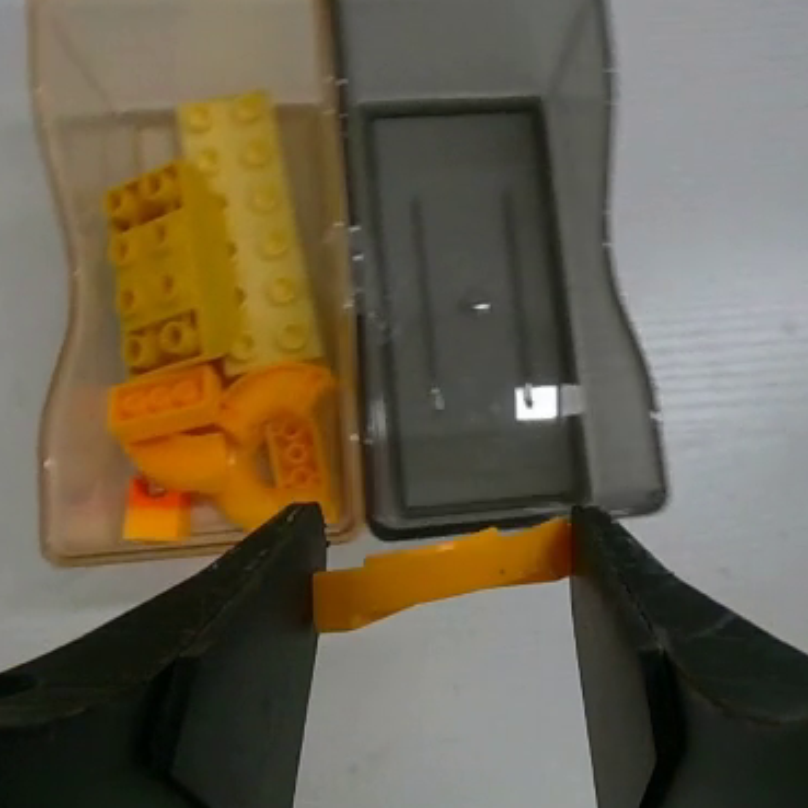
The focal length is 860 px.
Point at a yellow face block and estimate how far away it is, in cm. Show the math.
Position in the image: (231, 134)
Edge pixels: (222, 99), (275, 361)
Span in the image = √((275 − 222)² + (361 − 99)²) = 267 px
True span ≈ 9.1 cm
Depth = focal length × true span / span in the image = 860 × 9.1 / 267 = 29.3 cm
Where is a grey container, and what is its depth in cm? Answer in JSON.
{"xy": [506, 384], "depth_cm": 29.4}
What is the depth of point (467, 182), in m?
0.303
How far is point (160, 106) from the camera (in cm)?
29.1
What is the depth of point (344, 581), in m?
0.131
